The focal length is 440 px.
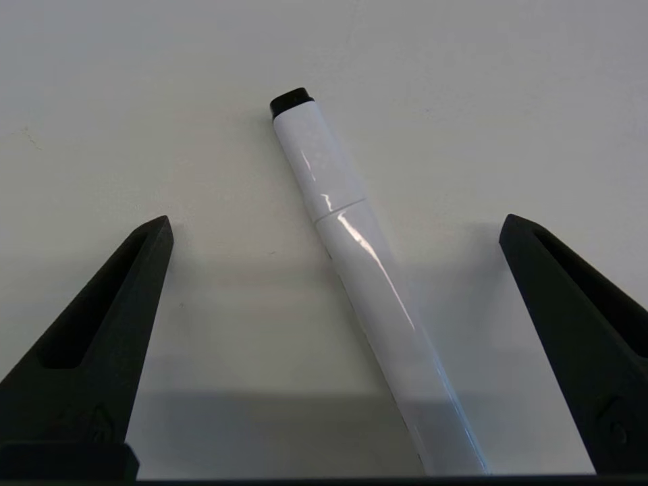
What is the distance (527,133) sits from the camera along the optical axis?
137mm

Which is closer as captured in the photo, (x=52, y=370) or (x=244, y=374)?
(x=52, y=370)

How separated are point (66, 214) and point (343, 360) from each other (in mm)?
93

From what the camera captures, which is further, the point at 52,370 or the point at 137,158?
the point at 137,158

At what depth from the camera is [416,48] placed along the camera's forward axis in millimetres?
139

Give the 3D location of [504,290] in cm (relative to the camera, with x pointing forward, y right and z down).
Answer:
(13.0, 5.3, 1.4)

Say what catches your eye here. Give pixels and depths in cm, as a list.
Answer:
- black marker (370, 269): 11.9 cm

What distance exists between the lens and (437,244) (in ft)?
0.431

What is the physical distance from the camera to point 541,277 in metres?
0.100

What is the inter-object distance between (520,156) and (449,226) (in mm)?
32

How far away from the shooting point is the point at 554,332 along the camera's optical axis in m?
0.096

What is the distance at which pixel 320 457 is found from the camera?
0.123m

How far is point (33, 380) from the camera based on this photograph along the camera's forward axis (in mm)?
67

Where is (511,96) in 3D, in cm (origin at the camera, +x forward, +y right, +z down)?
(13.8, 5.8, -4.6)

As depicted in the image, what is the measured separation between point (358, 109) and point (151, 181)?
67 millimetres

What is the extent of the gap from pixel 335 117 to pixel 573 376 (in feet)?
0.305

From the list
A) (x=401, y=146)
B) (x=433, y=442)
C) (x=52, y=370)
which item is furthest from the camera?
(x=401, y=146)

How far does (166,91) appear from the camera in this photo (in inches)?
5.26
